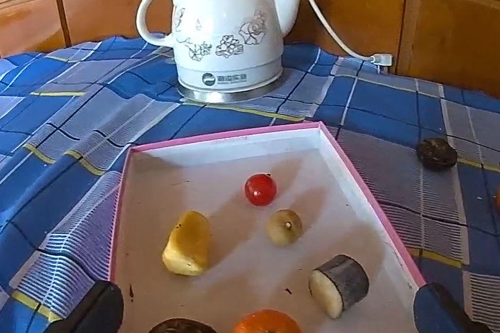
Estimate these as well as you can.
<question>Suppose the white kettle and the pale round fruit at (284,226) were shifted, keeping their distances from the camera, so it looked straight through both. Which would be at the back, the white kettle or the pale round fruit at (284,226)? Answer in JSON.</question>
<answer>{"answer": "the white kettle"}</answer>
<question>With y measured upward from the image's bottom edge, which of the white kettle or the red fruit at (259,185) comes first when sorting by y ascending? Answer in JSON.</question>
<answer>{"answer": "the red fruit"}</answer>
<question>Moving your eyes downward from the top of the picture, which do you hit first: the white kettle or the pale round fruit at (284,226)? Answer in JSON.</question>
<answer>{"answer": "the white kettle"}</answer>
